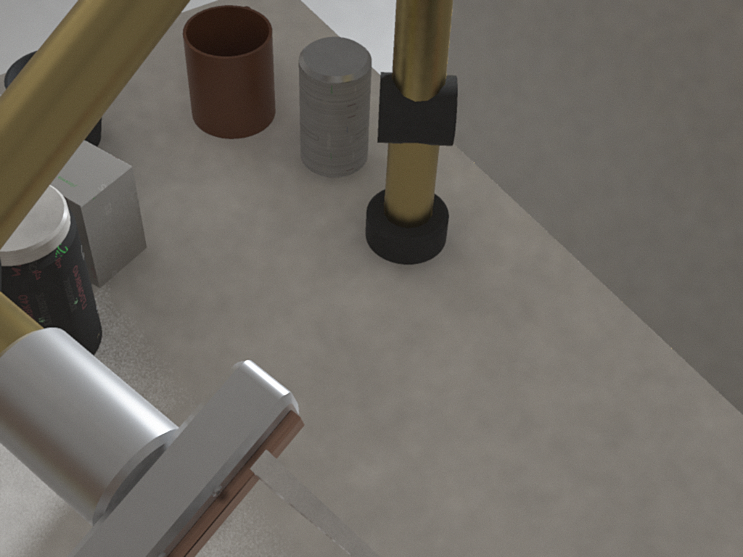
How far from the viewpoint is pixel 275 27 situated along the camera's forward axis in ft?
3.92

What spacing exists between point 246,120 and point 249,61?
0.07m

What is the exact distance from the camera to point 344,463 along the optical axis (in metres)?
0.83

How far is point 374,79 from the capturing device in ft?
3.75

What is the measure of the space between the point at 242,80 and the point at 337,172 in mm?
124

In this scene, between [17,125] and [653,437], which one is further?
[653,437]

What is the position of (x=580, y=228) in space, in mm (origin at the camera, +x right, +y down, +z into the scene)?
(276, -67, 1426)

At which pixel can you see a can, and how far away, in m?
(334, 106), 0.969 m

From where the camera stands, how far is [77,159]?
0.90m

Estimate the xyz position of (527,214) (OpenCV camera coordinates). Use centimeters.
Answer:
(14.7, -6.1, 101.7)

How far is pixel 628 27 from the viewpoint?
119.2 cm

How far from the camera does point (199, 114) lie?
1.06 meters

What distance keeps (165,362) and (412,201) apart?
249 millimetres

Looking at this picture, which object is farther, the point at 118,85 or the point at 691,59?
the point at 691,59

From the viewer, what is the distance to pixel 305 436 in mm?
845

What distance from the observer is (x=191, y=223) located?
99.4 cm

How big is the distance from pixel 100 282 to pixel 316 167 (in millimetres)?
234
